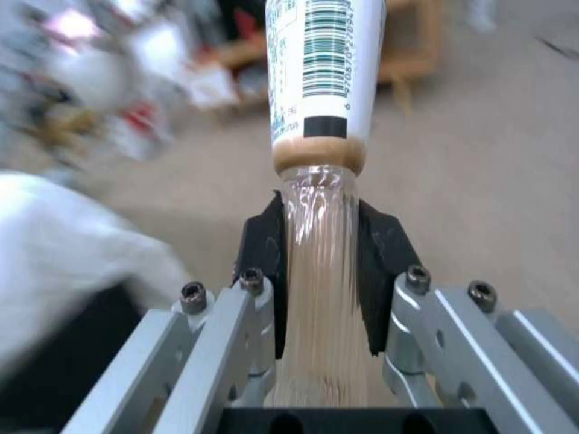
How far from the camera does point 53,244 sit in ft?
1.642

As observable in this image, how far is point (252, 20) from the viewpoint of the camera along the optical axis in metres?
1.911

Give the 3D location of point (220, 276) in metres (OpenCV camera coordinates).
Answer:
(-0.243, 0.160, 0.999)

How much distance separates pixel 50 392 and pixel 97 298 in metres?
0.143

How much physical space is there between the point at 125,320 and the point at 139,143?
2.117 meters

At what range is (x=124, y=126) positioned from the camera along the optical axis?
7.731 ft

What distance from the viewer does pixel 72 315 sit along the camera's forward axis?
551 millimetres

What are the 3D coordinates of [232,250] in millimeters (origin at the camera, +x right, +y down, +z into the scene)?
(-219, 102, 1087)

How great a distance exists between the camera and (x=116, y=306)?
0.618 m

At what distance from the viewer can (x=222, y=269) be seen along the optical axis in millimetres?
1031

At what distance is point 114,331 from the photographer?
62.3 centimetres

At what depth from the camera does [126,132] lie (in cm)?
237.3

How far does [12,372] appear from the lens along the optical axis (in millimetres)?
488

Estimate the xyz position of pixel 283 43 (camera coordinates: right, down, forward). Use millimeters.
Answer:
(-3, -50, 115)

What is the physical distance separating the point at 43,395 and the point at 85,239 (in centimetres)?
23.1
